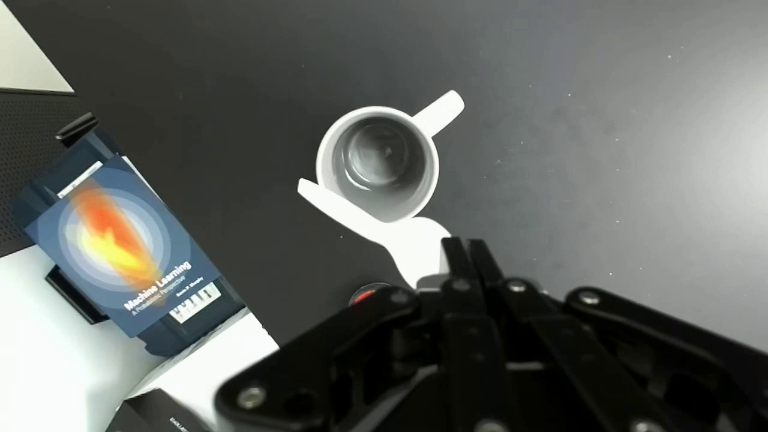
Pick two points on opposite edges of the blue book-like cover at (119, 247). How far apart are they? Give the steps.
Real size: about 23.4 cm
Opposite edges: (72, 190), (170, 309)
Size in the image = sqrt((170 - 72)^2 + (309 - 190)^2) = 154 px
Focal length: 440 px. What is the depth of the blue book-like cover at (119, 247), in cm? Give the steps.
Depth = focal length * real size / size in the image = 440 * 23.4 / 154 = 66.9 cm
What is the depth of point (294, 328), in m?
0.47
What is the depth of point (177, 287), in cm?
71.0
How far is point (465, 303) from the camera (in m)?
0.12
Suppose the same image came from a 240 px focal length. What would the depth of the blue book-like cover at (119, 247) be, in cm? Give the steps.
Depth = focal length * real size / size in the image = 240 * 23.4 / 154 = 36.5 cm
